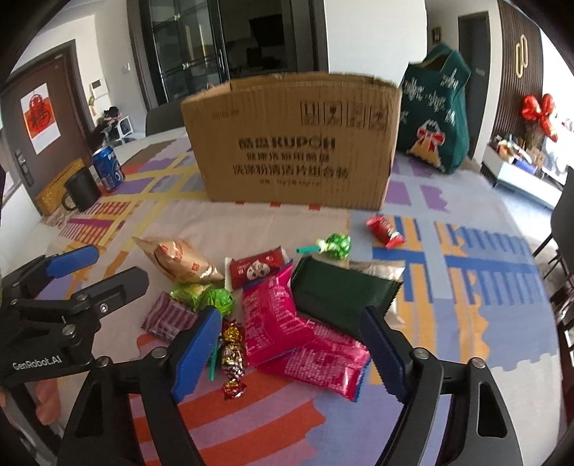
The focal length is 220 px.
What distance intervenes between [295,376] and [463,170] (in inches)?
18.31

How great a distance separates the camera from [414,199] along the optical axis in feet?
0.89

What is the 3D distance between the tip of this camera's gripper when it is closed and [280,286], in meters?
0.03

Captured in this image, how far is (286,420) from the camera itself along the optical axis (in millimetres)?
122

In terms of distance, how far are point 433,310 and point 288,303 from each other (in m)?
0.13

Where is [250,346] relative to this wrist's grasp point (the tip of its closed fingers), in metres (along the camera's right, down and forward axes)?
(-0.030, 0.035, 0.017)

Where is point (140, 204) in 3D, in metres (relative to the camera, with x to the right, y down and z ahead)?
(-0.274, -0.077, 0.331)

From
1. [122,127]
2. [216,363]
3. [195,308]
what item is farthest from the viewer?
[122,127]

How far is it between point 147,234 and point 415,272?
341mm

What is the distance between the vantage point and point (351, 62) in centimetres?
92.2

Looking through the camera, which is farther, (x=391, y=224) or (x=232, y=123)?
(x=391, y=224)

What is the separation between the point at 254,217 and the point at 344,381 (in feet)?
0.68

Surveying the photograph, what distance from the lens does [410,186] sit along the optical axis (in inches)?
11.49

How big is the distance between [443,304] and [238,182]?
0.27 meters

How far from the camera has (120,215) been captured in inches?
12.52

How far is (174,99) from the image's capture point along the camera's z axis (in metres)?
1.42

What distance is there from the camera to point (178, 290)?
0.19 m

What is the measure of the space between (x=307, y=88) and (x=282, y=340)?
20.5 centimetres

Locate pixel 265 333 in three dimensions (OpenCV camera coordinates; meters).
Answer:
(-0.017, 0.059, 0.143)

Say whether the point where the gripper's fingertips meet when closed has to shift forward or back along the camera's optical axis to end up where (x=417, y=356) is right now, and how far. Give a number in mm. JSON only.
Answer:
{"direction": "back", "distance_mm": 65}

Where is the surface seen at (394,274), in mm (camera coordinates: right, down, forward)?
(86, 23, 168)

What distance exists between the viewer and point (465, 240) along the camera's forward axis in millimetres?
214

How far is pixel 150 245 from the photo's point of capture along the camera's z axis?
14.3cm

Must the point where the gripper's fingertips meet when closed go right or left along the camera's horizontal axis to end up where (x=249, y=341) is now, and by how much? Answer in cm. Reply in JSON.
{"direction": "left", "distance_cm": 3.0}

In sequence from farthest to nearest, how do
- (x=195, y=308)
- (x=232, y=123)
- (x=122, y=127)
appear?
(x=122, y=127) → (x=232, y=123) → (x=195, y=308)

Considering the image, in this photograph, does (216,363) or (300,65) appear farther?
(300,65)
